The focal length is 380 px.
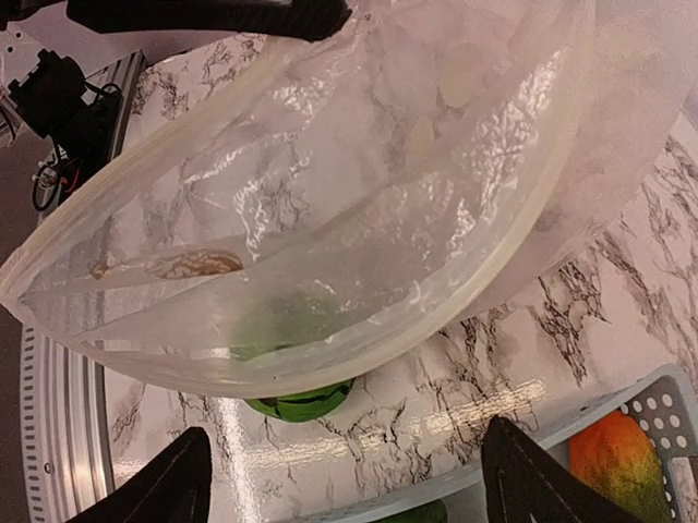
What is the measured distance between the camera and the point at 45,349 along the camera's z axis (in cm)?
30.2

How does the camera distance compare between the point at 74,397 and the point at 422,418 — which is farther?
the point at 74,397

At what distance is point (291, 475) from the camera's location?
0.233 metres

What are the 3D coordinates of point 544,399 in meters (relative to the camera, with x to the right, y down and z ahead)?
(0.146, 0.100, 0.228)

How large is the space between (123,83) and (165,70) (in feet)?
0.258

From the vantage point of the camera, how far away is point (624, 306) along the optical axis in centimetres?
24.3

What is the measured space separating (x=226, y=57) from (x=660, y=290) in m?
0.569

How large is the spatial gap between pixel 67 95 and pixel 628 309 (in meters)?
0.595

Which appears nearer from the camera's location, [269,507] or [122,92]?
[269,507]

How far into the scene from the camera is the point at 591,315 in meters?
0.246

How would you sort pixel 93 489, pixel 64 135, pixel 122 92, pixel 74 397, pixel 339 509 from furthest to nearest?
pixel 122 92
pixel 64 135
pixel 74 397
pixel 93 489
pixel 339 509

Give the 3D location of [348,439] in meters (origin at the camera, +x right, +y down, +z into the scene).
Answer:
(0.006, 0.125, 0.239)

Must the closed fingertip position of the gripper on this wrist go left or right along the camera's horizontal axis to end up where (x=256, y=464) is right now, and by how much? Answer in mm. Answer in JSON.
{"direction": "left", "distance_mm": 61}

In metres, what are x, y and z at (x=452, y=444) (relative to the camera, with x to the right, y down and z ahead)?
(0.076, 0.126, 0.227)

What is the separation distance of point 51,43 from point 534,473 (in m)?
0.799

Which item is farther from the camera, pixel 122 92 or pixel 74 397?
pixel 122 92

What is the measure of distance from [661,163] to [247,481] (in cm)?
48.9

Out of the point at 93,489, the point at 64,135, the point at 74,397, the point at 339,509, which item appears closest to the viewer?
the point at 339,509

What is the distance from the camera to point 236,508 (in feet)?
0.740

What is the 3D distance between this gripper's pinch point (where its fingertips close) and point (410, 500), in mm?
85

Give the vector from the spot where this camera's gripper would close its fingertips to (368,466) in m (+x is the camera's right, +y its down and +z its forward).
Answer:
(0.018, 0.090, 0.135)

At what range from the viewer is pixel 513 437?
8.2cm

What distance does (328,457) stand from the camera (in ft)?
0.772

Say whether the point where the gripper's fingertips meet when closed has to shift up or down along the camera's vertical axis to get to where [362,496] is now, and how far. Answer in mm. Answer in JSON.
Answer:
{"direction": "down", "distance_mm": 110}

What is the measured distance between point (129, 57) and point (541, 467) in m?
0.724

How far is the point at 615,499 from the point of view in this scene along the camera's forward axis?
0.148m

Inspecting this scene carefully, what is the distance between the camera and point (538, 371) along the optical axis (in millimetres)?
238
